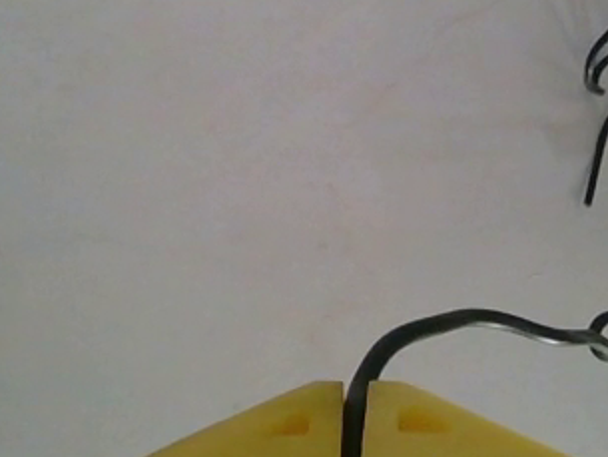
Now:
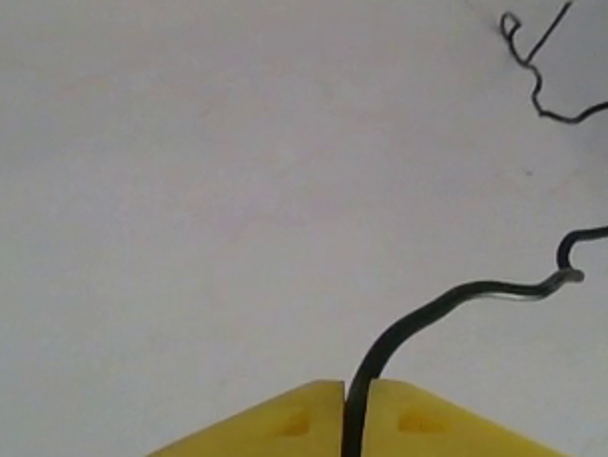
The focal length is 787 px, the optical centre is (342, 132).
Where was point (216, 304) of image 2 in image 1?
[322, 203]
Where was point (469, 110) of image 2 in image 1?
out of view
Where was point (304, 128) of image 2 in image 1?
out of view
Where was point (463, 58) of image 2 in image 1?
out of view
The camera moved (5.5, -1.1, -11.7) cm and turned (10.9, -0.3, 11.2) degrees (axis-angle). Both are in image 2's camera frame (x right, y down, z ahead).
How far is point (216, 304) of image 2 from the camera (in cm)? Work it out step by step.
Match in image 1: (322, 203)
Lens distortion: small
Corrected for the turn = (322, 203) rotated by (-10.9, 0.3, -11.2) degrees = (355, 360)
Parallax in x = 355 - 216 = 139 px
Pixels from centre = 355 - 342 = 13 px
Depth = (focal length × move right - pixels from centre × move ahead) / parallax = (787 × 5.5 - 13 × (-11.7)) / 139 = (4328.5 - (-152.1)) / 139 = 4480.6 / 139 = 32.2 cm
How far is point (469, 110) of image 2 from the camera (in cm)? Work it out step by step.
Match in image 1: out of view, so can't triangulate
Depth by eye ≈ 43.3 cm
